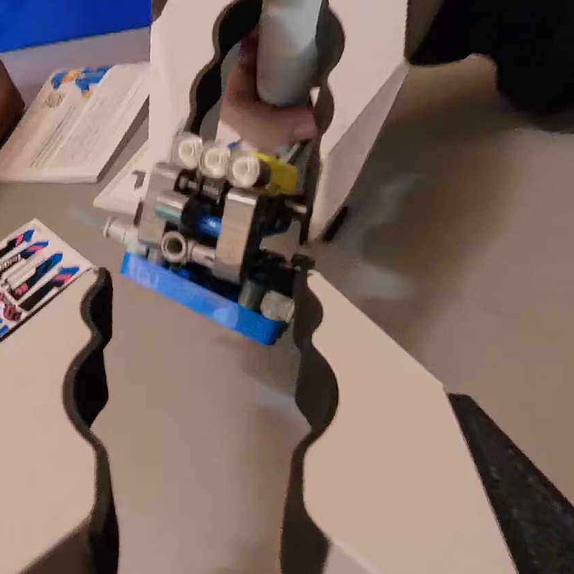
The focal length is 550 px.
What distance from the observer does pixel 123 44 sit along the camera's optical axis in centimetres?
47.8

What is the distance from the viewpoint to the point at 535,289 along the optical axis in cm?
23.5

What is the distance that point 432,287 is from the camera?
0.799 feet

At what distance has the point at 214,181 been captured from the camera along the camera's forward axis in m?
0.14

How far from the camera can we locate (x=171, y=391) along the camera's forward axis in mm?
225

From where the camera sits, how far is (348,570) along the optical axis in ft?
0.22

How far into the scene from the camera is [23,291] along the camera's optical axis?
0.28 meters

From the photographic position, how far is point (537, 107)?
30.4 centimetres

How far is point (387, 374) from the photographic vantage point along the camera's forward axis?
4.00 inches

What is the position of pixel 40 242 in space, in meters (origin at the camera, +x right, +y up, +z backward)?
(-0.148, 0.026, -0.310)
